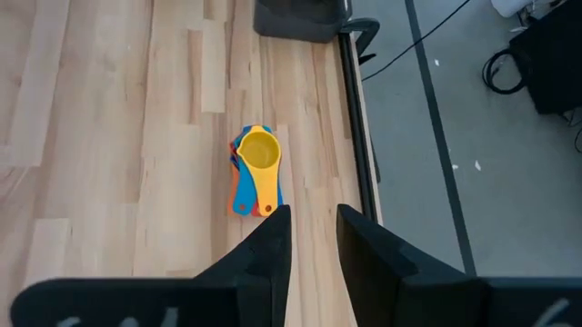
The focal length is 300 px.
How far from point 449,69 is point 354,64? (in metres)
1.67 metres
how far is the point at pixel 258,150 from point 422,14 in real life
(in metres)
2.13 metres
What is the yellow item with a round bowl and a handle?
A measuring cup
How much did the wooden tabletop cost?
The photo can't tell me that.
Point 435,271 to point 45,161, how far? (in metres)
0.56 metres
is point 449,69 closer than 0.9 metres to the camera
no
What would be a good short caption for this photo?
Gripper above a wooden work surface
